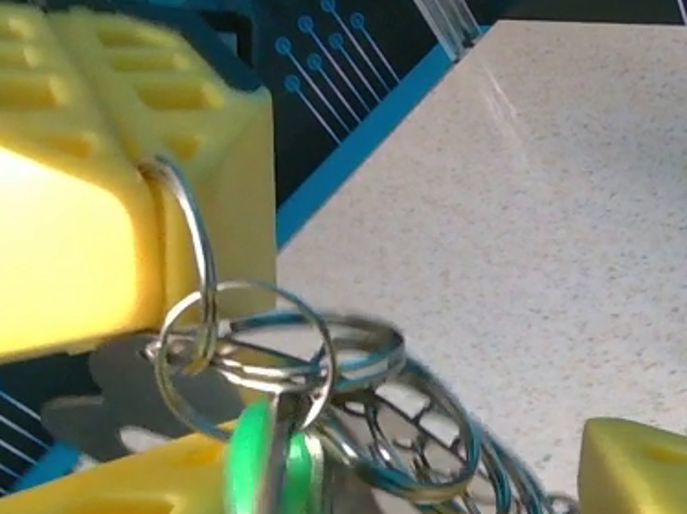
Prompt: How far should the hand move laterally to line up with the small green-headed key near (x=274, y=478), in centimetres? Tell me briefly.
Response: From here, 1.7 cm to the left.

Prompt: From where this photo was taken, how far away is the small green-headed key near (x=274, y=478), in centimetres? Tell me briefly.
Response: Estimated at 7.9 cm.

